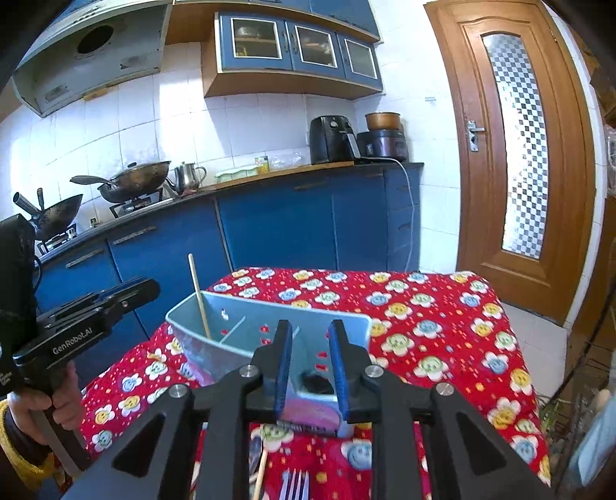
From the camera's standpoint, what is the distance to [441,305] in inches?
12.95

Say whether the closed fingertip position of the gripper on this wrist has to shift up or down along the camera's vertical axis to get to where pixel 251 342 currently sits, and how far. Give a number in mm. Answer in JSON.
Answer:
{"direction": "down", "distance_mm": 41}

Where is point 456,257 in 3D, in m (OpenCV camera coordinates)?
(0.952, -0.059, 1.314)

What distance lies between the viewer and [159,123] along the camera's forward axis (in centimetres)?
84.8

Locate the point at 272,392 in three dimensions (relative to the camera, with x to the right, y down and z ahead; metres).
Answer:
(-0.012, 0.042, 0.071)

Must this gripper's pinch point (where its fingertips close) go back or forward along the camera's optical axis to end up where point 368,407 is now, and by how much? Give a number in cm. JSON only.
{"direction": "back", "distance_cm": 6.4}

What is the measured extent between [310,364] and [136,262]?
654 millimetres

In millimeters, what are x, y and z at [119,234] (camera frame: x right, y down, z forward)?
(-565, -96, 532)

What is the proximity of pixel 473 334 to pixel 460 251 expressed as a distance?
123.7 cm

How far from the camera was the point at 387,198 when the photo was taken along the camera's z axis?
117.9 cm

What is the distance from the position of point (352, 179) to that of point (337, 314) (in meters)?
0.932

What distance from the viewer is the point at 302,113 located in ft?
4.194

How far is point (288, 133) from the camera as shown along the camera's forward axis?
127.3 cm

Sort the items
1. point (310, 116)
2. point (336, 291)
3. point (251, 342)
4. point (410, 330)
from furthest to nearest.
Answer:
point (310, 116)
point (336, 291)
point (410, 330)
point (251, 342)

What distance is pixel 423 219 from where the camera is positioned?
142.5cm

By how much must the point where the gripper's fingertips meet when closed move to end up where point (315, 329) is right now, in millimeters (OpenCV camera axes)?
(5, 20, 78)

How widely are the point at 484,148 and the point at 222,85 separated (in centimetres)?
139.1

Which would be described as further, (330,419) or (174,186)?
(174,186)

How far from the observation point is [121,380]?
242 mm

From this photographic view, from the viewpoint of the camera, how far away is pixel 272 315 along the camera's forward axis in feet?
0.720

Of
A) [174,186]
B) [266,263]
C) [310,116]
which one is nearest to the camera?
[266,263]

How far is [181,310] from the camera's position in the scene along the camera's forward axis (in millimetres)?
226

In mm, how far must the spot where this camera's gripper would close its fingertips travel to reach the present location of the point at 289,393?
70

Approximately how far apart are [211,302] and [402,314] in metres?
0.262

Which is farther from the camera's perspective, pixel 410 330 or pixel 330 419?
pixel 410 330

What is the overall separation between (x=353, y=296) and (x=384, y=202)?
92.6 centimetres

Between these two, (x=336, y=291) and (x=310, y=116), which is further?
(x=310, y=116)
